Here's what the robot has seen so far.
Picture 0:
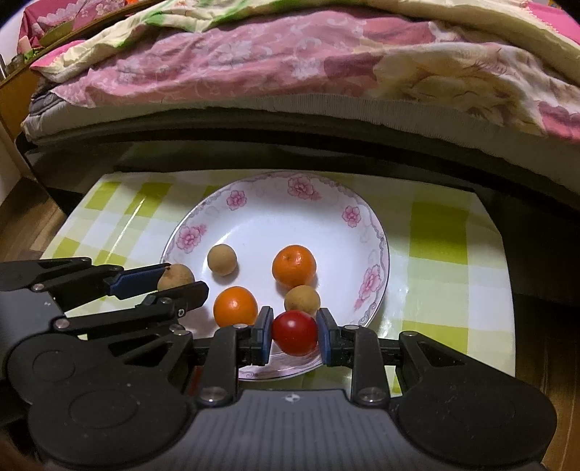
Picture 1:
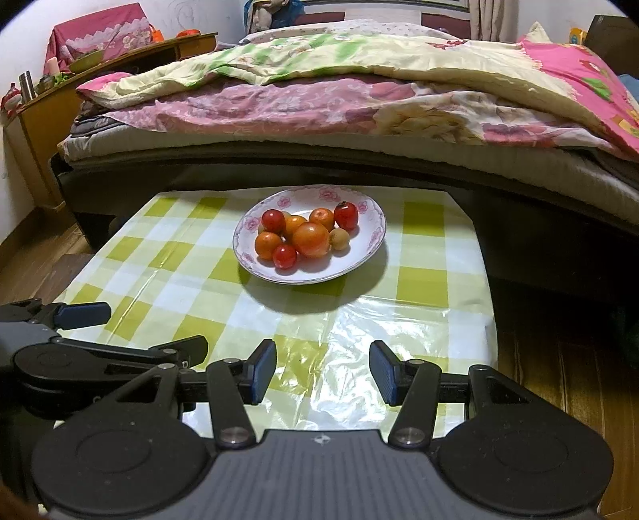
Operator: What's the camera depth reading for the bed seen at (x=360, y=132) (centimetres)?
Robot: 34.2
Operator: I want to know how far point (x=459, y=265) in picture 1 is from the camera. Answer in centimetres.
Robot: 31.8
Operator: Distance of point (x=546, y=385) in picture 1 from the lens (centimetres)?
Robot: 43.4
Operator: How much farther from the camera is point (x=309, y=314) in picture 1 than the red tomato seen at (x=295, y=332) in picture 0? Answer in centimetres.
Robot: 17.4
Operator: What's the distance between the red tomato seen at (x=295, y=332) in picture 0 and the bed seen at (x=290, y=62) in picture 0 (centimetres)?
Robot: 18.9
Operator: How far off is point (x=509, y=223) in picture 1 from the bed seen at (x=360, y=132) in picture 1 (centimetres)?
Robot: 24.2
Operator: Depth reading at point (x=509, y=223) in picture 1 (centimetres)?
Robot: 35.7
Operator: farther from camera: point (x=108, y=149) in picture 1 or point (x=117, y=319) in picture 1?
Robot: point (x=108, y=149) in picture 1
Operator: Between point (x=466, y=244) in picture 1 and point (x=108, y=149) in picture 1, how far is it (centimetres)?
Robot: 74.3
